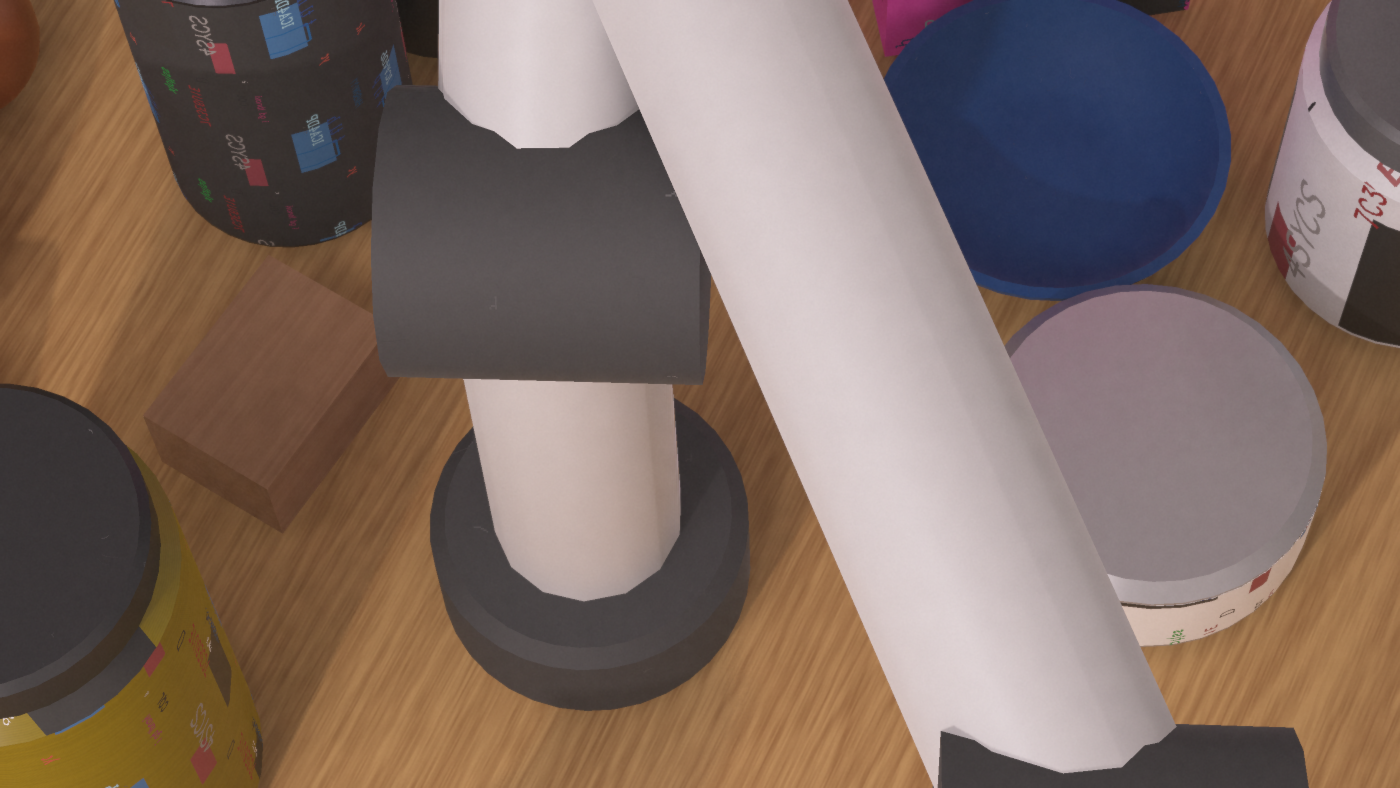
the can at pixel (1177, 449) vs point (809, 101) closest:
Point (809, 101)
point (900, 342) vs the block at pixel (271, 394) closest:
Point (900, 342)
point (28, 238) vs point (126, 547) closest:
Point (126, 547)
